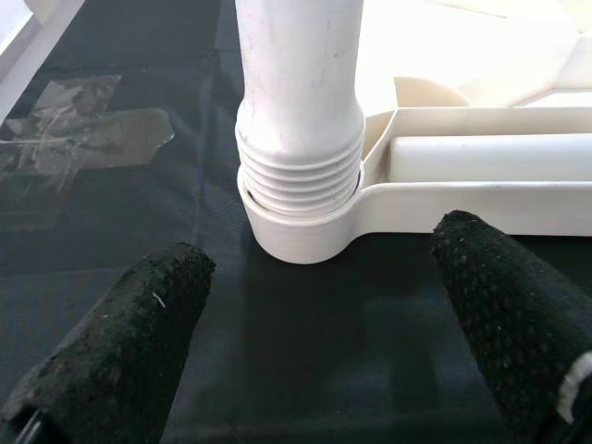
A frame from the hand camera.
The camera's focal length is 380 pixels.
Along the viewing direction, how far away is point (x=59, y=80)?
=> around 283 mm
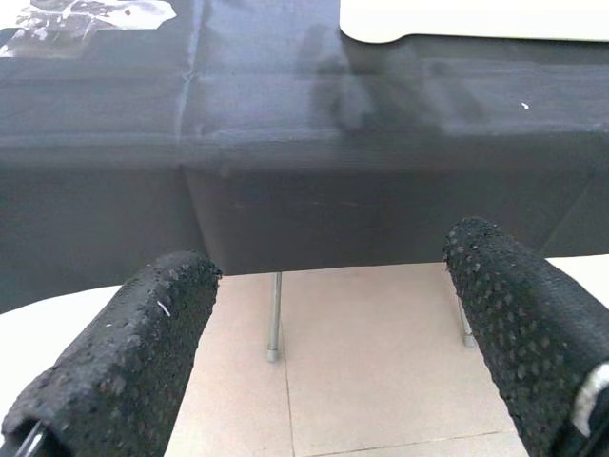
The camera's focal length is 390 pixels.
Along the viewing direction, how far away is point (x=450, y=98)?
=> around 233 mm
